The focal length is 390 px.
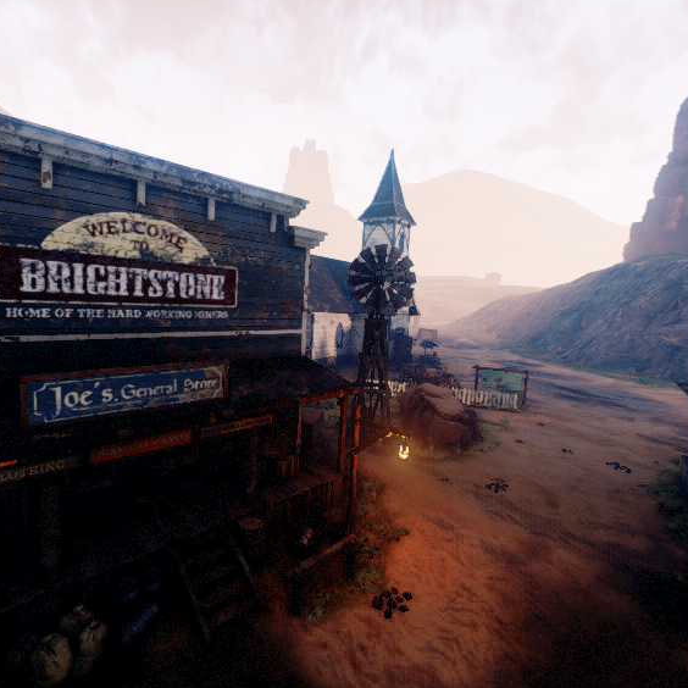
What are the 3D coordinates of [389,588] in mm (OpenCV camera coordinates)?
(967, 5275, 8553)

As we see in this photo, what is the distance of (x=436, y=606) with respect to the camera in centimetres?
817

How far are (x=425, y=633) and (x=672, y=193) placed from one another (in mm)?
86164

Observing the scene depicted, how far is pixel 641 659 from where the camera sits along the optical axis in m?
7.35

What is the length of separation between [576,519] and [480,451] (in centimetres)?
491

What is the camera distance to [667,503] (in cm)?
1335

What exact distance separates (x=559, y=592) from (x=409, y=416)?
416 inches

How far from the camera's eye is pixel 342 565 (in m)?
9.15

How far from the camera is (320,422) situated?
15.0m

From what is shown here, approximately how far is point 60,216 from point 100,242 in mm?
809

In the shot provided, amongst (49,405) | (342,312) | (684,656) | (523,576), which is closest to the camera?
(49,405)

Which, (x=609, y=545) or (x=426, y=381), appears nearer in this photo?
(x=609, y=545)

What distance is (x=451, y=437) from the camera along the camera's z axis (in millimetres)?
17032

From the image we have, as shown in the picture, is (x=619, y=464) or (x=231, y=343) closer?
(x=231, y=343)

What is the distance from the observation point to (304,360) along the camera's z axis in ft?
39.4

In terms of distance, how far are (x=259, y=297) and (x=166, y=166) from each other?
3954mm

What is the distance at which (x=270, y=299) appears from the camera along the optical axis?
11.3 m

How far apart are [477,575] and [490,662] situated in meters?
2.30

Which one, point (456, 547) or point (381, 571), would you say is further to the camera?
point (456, 547)

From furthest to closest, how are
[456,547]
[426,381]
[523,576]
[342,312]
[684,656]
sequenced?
[342,312] > [426,381] > [456,547] > [523,576] > [684,656]

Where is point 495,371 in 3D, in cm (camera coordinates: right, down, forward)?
(961, 173, 2535)

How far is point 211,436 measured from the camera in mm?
8241

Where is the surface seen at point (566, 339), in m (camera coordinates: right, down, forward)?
(31.31, -0.65, 56.65)
